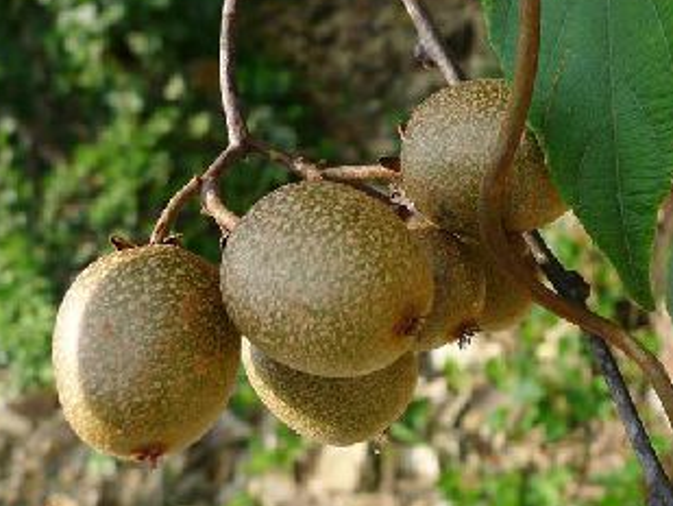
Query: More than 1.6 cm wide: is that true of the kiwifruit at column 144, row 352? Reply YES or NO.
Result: YES
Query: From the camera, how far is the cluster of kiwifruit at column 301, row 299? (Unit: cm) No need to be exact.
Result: 29
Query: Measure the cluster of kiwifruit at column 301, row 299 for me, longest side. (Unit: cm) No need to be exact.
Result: 8
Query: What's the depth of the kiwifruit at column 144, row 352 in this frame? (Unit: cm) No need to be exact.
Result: 30
